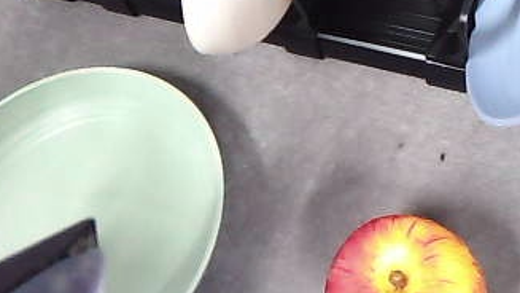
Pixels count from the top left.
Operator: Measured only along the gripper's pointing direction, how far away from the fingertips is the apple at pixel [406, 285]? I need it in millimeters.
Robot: 147
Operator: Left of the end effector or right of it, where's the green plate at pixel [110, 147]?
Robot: left
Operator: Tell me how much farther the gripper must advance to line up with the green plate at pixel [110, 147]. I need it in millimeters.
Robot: 284
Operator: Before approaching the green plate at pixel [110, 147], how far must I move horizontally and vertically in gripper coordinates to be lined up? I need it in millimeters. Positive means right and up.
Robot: -150, -112
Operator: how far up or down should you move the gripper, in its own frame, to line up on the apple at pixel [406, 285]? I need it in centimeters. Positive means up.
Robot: -11.6
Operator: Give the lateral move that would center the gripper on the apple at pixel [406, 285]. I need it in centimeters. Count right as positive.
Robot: +2.2
